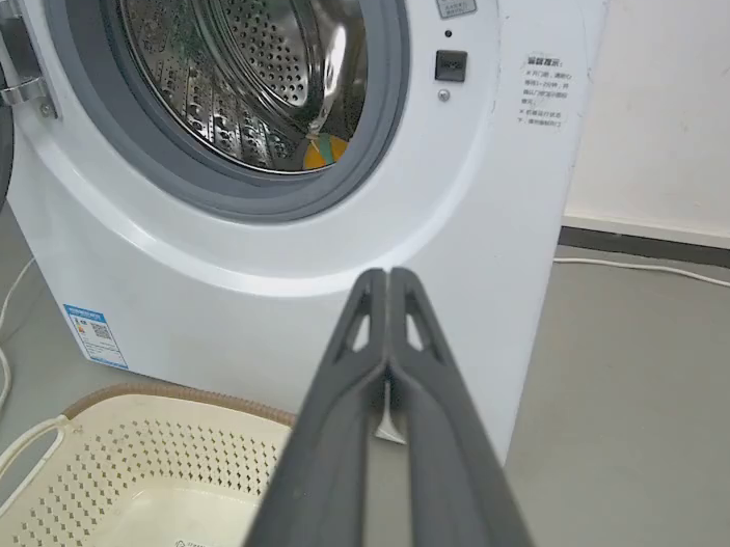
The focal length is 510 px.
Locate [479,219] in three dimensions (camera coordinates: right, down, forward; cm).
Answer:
(10.0, -4.8, 43.7)

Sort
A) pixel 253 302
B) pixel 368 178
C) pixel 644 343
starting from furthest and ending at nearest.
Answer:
pixel 644 343, pixel 253 302, pixel 368 178

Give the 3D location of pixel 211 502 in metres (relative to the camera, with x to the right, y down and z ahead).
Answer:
(-0.185, 0.277, 0.614)

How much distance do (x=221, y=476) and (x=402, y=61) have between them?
0.500 meters

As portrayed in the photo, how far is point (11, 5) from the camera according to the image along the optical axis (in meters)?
0.496

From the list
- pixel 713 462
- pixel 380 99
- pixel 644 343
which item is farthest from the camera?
pixel 644 343

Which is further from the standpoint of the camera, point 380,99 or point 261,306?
point 261,306

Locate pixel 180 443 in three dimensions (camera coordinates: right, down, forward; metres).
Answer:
(-0.216, 0.200, 0.602)

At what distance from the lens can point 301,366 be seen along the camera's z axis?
24.34 inches

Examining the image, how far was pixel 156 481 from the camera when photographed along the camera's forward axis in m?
0.626

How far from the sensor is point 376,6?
391 millimetres

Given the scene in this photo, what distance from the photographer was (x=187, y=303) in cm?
62.4

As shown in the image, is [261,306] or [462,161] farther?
[261,306]

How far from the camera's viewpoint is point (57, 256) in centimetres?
66.4

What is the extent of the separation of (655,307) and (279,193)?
0.696 metres

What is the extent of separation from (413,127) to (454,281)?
14.5 cm

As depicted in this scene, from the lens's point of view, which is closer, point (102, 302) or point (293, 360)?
point (293, 360)

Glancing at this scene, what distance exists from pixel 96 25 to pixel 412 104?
1.127 ft

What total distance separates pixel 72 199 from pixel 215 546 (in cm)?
42.8

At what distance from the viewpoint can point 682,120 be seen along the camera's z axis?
83.6 centimetres

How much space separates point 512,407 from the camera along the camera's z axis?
0.548 metres

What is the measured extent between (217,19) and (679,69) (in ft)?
2.304

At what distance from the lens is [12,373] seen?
2.699 feet
